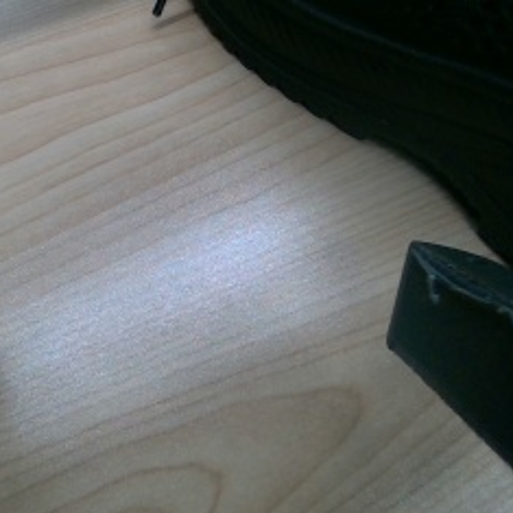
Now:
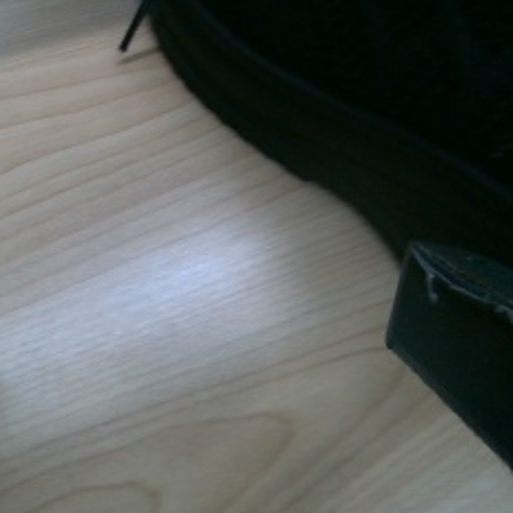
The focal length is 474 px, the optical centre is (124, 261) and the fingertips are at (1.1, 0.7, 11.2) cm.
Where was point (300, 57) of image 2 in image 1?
[354, 2]
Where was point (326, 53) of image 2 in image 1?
out of view
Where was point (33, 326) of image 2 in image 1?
[80, 303]
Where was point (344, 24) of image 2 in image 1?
out of view
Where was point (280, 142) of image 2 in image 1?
[333, 99]
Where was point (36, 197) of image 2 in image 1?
[74, 170]
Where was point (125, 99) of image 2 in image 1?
[163, 64]
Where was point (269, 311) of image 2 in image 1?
[330, 279]
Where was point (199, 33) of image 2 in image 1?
out of view
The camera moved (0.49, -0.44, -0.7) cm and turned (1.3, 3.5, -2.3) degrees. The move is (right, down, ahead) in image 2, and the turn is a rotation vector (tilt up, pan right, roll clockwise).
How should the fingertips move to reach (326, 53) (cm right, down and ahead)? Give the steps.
Same point in image 1: out of view, so can't triangulate
Depth by eye: about 12.5 cm
Right of the camera = (x - centre x) * depth / focal length = (326 - 124) * 12.5 / 474 = 5.3 cm
Down from the camera = (y - centre y) * depth / focal length = (53 - 261) * 12.5 / 474 = -5.5 cm
From the fingertips = (right, down, depth) - fingertips = (5.3, -5.5, 12.5) - (1.1, 0.7, 11.2) = (4.2, -6.2, 1.3) cm
If I closed now, would that point be between the fingertips? no
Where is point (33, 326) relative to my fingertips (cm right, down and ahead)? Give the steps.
Same point in image 1: (80, 303)
Lens distortion: small, but the parallax is too slight for a reliable depth
Depth by eye: about 12.3 cm
Right of the camera = (x - centre x) * depth / focal length = (33 - 124) * 12.3 / 474 = -2.4 cm
Down from the camera = (y - centre y) * depth / focal length = (326 - 261) * 12.3 / 474 = 1.7 cm
From the fingertips = (right, down, depth) - fingertips = (-2.4, 1.7, 12.3) - (1.1, 0.7, 11.2) = (-3.5, 1.0, 1.1) cm
If I closed now, would that point be between the fingertips? maybe
